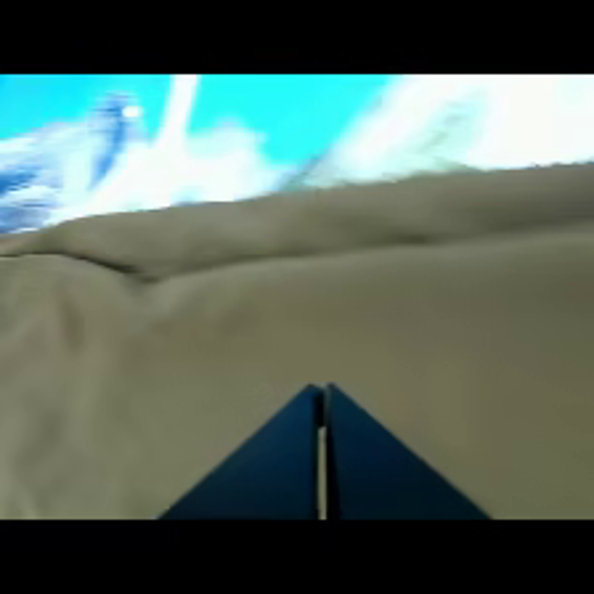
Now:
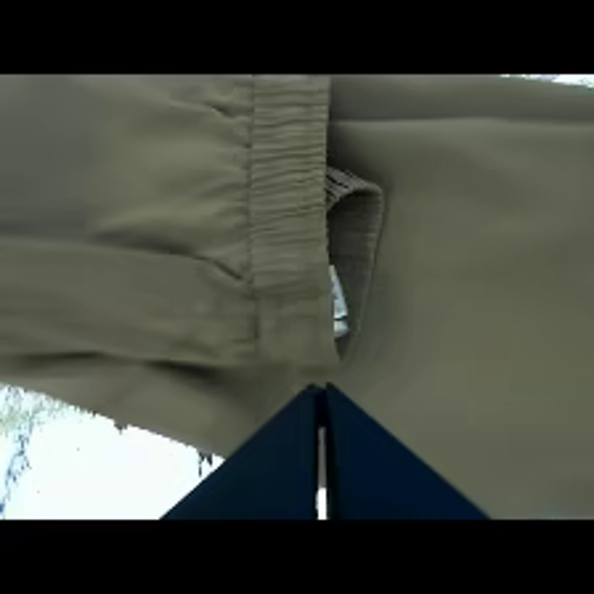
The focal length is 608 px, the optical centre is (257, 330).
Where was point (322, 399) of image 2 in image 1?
on the gripper
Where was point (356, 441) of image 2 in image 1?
on the gripper
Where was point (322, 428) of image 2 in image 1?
on the gripper
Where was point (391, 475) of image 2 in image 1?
on the gripper
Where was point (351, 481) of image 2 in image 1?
on the gripper
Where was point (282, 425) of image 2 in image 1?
on the gripper
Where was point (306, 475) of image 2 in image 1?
on the gripper
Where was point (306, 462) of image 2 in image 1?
on the gripper
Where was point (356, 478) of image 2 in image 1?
on the gripper
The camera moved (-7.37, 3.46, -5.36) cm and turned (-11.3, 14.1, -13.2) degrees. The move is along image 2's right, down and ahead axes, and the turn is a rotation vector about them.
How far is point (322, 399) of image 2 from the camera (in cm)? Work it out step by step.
Same point in image 1: it moves with the camera, so can't triangulate
Depth ≈ 15.3 cm
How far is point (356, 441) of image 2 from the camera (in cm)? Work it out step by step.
Same point in image 1: it moves with the camera, so can't triangulate
Depth ≈ 12.7 cm
